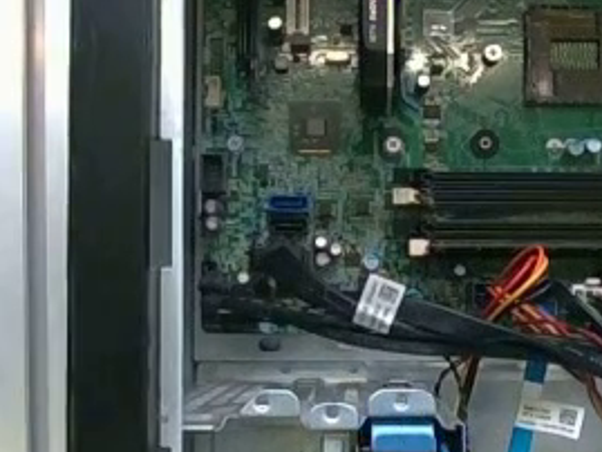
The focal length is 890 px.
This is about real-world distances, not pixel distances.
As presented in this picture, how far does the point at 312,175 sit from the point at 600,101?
0.126 m

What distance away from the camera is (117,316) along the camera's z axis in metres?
0.218

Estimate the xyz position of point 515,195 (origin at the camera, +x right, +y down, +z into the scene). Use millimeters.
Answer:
(89, -12, 364)

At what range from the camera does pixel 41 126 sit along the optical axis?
40.5 centimetres

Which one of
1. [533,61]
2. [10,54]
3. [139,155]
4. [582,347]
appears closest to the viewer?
[139,155]

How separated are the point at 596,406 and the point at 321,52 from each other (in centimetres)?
18.5

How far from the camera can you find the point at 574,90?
0.373 m

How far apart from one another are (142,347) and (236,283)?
0.489ft

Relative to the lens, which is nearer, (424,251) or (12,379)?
(424,251)

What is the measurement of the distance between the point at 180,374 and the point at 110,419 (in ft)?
0.066

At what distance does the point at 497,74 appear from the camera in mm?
378

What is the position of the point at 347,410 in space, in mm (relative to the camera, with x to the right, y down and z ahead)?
(12, 48, 229)

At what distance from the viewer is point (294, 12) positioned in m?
0.371

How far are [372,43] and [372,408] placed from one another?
0.138 m

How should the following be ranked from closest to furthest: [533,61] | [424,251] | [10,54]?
[424,251], [533,61], [10,54]

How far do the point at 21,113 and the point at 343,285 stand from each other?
0.163 metres

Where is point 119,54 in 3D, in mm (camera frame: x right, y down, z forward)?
(-44, -41, 223)

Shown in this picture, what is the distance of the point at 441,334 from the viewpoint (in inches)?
11.77

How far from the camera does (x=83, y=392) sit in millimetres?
216

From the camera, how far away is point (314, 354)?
380 mm

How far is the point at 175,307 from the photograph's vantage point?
0.737 feet

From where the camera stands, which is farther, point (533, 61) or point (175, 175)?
point (533, 61)

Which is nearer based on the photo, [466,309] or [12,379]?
[466,309]
